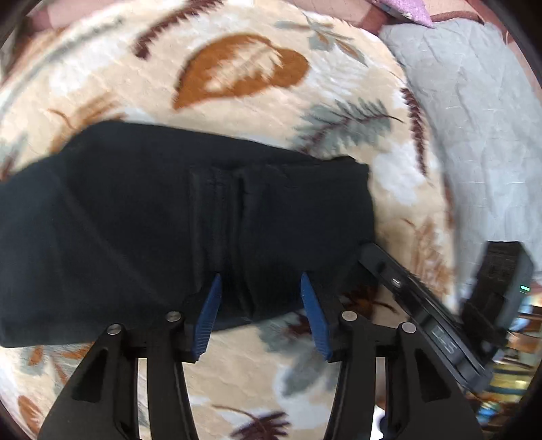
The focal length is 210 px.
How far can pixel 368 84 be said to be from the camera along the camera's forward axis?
0.722ft

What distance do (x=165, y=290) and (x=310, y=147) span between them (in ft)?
0.531

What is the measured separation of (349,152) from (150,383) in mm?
225

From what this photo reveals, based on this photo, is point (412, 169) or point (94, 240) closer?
point (94, 240)

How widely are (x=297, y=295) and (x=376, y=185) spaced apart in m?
0.143

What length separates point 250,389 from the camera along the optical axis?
0.128m

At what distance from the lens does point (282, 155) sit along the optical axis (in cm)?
14.2

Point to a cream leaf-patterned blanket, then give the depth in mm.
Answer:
(236, 68), 163 mm

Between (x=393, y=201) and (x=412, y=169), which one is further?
(x=412, y=169)

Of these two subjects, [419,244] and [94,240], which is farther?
[419,244]

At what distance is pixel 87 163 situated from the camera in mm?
102

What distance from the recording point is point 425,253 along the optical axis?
20.8cm

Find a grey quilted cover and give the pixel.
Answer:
(474,112)

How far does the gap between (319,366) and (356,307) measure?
0.210ft

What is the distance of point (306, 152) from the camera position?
0.173 meters

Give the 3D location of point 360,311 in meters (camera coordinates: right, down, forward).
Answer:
(0.094, 0.084, 0.167)

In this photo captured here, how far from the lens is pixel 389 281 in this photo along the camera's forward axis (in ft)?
0.418

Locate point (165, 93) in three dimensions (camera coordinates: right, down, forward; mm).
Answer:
(-81, -109, 140)

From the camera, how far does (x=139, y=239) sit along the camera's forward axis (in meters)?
0.111
